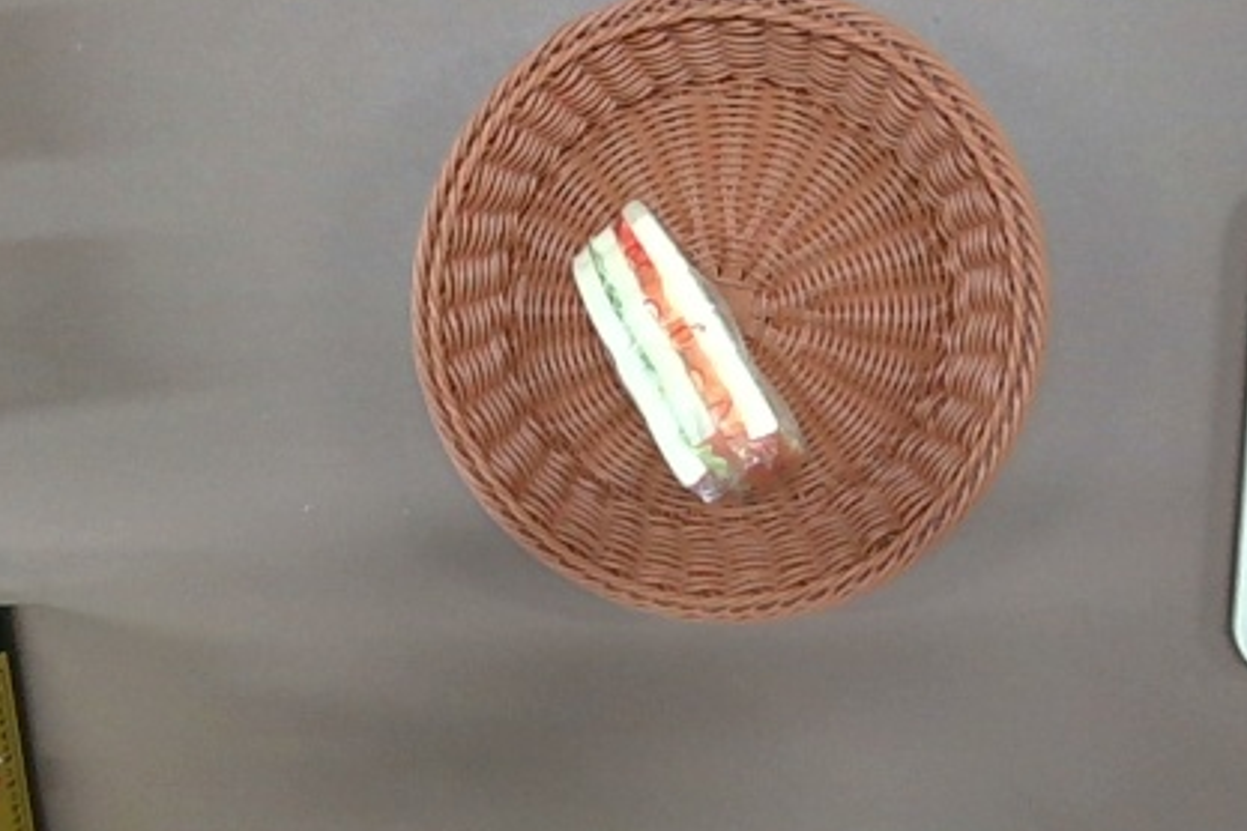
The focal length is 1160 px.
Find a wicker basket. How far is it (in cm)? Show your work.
Position in the image: (907, 183)
Opposite edges: (588, 584), (873, 15)
Span in the image = √((873 − 588)² + (584 − 15)²) = 636 px
True span ≈ 29.1 cm
Depth = focal length × true span / span in the image = 1160 × 29.1 / 636 = 53.1 cm
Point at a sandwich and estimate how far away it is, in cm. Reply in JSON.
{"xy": [683, 354], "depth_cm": 49.8}
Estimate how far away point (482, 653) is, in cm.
63.3
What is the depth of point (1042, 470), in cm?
60.2
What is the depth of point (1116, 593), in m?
0.61
